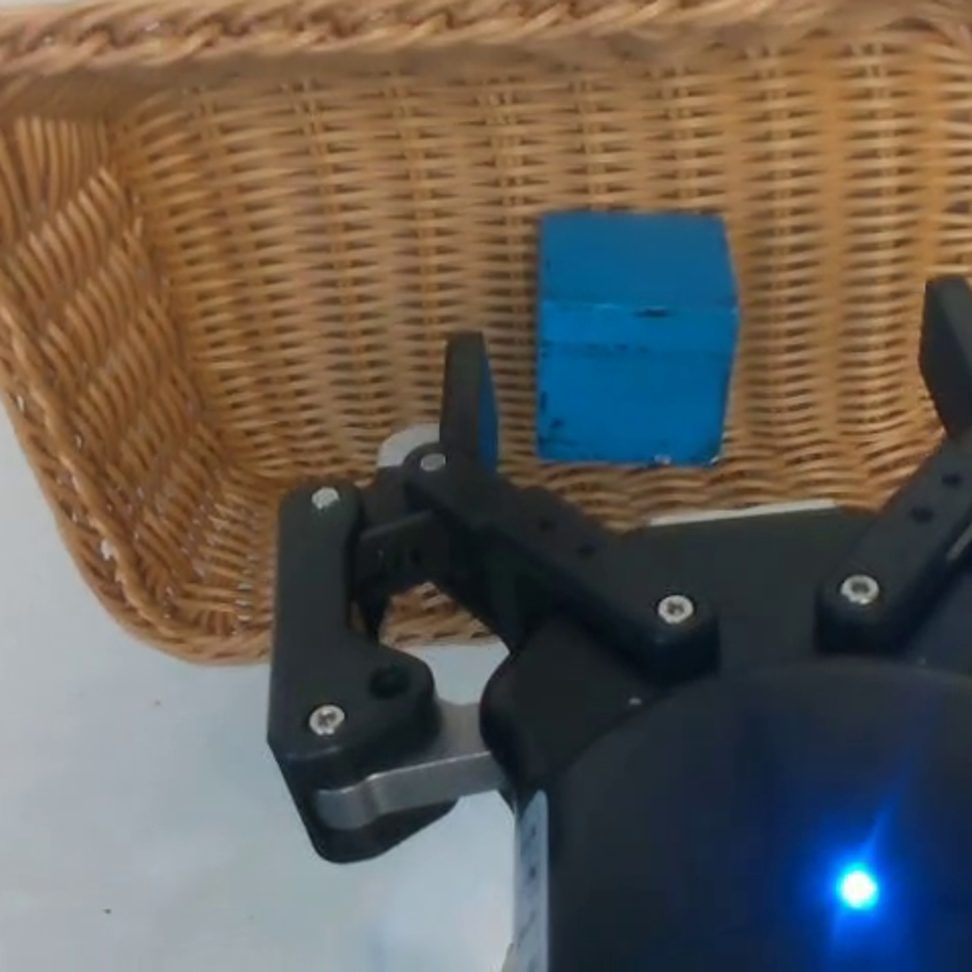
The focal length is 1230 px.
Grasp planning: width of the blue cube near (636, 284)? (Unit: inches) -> About 2.0 in.
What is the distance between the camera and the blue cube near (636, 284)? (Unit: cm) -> About 31.6 cm.
